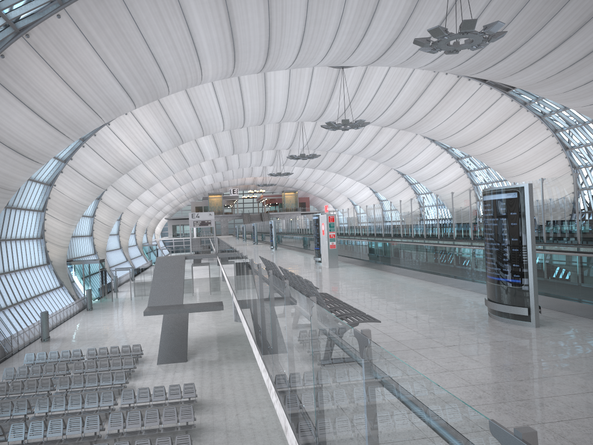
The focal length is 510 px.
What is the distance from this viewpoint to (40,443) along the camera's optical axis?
49.9ft

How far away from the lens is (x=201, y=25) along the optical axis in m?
25.4

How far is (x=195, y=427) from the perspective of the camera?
636 inches

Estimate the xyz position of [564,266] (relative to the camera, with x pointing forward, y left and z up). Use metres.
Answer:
(7.72, -4.02, -0.67)

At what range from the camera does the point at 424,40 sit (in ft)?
74.2

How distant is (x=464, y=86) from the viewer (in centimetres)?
4486

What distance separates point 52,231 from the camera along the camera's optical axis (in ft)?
143

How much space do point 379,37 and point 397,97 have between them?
1714cm

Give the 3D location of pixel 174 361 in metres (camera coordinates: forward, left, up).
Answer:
(25.39, 6.05, -6.86)

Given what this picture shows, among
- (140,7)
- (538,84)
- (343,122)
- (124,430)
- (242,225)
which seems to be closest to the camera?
(124,430)

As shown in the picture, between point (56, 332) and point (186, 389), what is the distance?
2020 centimetres

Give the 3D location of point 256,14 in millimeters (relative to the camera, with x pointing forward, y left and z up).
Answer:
(25693, 2014, 10416)

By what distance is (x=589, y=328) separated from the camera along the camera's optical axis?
6.51 meters

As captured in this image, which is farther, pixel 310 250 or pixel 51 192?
pixel 51 192

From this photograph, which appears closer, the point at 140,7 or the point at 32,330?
the point at 140,7

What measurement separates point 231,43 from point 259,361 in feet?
78.6

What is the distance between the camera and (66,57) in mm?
23696

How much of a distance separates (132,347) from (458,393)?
23.9m

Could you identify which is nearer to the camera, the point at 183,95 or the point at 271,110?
the point at 183,95

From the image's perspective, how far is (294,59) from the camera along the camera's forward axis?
31344 mm

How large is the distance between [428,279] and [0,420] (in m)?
14.9

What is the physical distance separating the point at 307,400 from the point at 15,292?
37.5m

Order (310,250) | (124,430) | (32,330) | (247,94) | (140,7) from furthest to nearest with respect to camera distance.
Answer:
(247,94) → (32,330) → (310,250) → (140,7) → (124,430)
